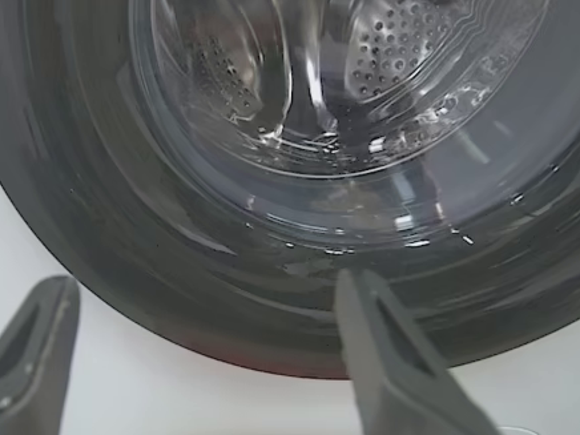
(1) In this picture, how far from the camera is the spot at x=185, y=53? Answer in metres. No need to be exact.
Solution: 0.45m
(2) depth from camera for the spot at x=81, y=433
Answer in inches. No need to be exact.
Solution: 23in
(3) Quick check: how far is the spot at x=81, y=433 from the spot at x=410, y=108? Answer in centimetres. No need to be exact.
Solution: 40cm
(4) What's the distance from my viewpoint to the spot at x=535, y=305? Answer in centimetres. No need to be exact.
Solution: 50cm
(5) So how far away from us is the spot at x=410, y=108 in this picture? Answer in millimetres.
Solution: 494mm
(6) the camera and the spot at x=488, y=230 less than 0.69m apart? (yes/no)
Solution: yes
